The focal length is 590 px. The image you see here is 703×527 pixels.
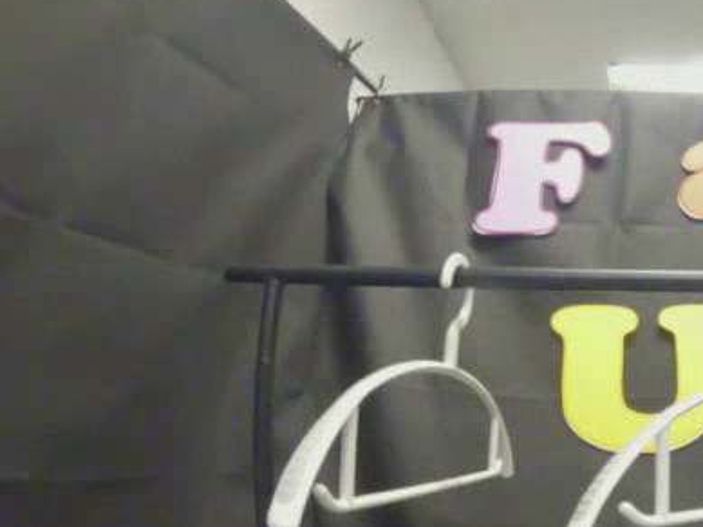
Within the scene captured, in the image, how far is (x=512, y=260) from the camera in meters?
1.182

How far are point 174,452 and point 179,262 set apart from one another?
35.2 cm

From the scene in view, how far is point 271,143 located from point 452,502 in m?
0.903

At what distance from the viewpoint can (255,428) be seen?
512mm

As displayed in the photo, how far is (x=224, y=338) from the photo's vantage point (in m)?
1.056

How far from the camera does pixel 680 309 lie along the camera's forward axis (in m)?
0.932

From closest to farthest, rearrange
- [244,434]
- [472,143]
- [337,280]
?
1. [337,280]
2. [244,434]
3. [472,143]

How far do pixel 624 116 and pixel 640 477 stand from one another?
3.194 ft

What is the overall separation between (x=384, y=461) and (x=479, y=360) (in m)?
0.277

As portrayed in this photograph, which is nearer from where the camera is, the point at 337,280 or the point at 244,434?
the point at 337,280

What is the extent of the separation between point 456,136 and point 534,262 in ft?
1.480

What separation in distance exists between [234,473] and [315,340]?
353 mm

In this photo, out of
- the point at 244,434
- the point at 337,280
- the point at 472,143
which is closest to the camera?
the point at 337,280

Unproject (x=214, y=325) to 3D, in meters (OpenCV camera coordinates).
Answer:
(-0.261, 0.119, 1.042)

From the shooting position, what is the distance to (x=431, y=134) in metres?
1.434

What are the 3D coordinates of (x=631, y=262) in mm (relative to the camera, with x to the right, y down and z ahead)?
(573, -4, 1087)

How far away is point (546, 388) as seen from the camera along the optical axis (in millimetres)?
952

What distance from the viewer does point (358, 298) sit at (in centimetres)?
118.8

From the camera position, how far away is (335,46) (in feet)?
5.162

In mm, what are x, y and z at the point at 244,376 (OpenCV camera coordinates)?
(-214, 226, 1067)

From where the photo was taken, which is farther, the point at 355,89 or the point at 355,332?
the point at 355,89

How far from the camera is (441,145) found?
1401 mm
